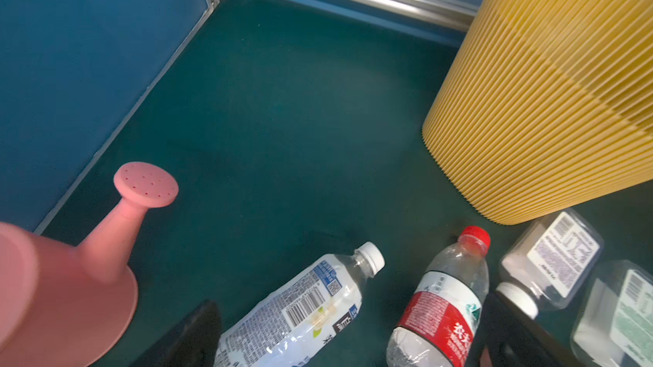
If the red-and-white label at (442, 311) tows the barcoded white label at (566, 247) behind it, which way is the pair heading in the image, right or left? Answer: left
Which way, right or left, should a helper shove the red-and-white label at (442, 311), as seen by the camera, so the gap between it and the gripper shrinks? Answer: left
If image x increased to the left instead, would the x of the barcode label at (311, 300) minus the x of the barcoded white label at (566, 247) be positive or negative? Answer: positive
If the only one of the barcoded white label at (566, 247) and the bottle at (291, 324) left unmoved is the one nearest the lens, is the barcoded white label at (566, 247) left unmoved? Answer: no
